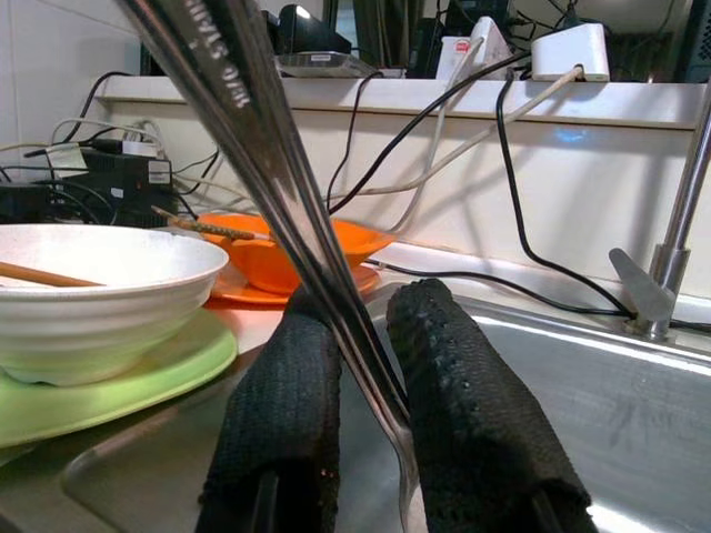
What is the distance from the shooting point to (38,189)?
0.52 m

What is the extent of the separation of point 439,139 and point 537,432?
0.51 metres

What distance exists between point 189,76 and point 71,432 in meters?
0.20

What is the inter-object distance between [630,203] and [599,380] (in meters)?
0.19

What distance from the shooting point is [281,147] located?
0.07 m

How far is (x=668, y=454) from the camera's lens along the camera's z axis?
0.38m

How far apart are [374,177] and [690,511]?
46.3cm

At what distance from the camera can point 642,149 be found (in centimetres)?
45.2

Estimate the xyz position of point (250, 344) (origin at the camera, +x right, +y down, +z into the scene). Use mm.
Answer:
(-74, 57, 314)

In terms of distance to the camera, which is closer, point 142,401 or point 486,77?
point 142,401

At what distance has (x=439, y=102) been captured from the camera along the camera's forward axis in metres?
0.47

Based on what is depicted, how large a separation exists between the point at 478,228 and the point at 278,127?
504 millimetres

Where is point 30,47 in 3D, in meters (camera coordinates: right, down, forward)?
(-0.519, -0.347, 0.710)

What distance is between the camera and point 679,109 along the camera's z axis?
41.3cm

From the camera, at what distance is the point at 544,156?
1.620 ft

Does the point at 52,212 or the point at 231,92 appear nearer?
the point at 231,92

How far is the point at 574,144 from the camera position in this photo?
1.563ft

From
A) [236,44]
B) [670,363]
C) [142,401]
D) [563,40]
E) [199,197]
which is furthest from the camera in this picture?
[199,197]

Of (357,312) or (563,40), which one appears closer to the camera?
(357,312)

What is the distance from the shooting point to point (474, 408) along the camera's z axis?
6.1 cm

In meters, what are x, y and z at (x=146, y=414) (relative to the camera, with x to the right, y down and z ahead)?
(-0.102, 0.074, 0.217)

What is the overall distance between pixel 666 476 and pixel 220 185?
66.0cm

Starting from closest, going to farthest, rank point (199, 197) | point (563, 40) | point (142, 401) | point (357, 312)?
point (357, 312) < point (142, 401) < point (563, 40) < point (199, 197)
